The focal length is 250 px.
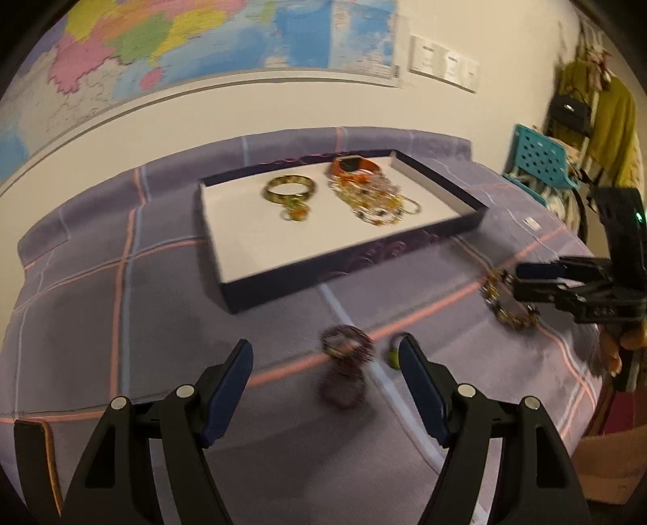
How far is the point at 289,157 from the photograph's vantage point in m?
0.366

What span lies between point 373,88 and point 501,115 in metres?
0.526

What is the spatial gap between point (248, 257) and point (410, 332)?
14.4cm

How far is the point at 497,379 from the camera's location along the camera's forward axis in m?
0.135

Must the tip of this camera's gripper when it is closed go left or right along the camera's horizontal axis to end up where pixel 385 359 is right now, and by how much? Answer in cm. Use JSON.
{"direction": "right", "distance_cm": 3.9}

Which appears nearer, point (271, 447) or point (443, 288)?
point (271, 447)

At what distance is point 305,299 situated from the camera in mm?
179

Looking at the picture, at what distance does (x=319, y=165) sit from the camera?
0.313m

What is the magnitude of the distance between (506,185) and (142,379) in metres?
0.632

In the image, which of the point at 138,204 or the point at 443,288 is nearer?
the point at 443,288

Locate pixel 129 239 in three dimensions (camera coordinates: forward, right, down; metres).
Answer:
(0.213, -0.220, -0.045)

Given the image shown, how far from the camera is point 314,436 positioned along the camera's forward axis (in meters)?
0.114

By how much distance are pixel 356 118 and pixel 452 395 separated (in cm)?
46.7

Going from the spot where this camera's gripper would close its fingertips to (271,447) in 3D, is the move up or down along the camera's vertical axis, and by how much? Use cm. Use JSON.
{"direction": "down", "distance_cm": 5.5}

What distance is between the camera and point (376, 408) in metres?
0.127

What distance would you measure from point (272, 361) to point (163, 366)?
0.249ft

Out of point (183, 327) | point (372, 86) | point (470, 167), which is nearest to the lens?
point (183, 327)

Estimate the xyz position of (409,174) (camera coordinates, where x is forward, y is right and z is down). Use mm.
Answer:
(341, 131, -162)

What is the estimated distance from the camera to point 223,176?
0.264 metres

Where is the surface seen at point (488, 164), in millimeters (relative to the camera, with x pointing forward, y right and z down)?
(641, 559, -393)

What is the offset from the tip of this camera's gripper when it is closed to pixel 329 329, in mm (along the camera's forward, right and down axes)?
(32, 4, -1)

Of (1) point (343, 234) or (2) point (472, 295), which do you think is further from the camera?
(1) point (343, 234)

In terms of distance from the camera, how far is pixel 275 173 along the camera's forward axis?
0.957 ft

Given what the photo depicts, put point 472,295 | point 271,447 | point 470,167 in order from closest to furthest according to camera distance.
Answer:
1. point 271,447
2. point 472,295
3. point 470,167

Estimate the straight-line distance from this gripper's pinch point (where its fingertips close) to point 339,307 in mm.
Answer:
49

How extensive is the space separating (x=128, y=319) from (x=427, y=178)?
39.0cm

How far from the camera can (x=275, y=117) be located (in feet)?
1.090
